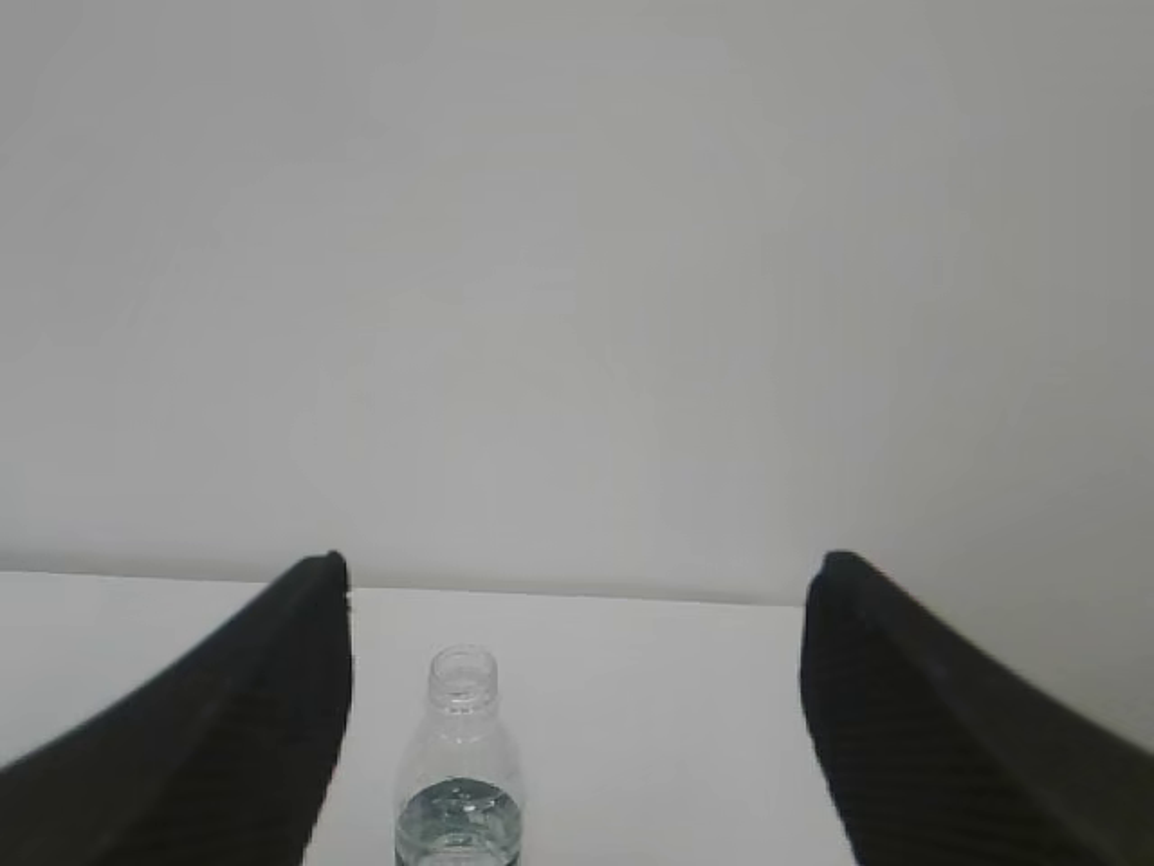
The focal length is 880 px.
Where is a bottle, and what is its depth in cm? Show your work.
Position in the image: (464, 758)
Edges: (404, 755), (516, 755)
Size in the image = 516 − 404 = 112 px
True size ≈ 5.1 cm
Depth = focal length × true size / size in the image = 880 × 5.1 / 112 = 40.1 cm
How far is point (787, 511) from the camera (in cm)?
70.1
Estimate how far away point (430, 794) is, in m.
0.393
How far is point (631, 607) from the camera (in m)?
0.719
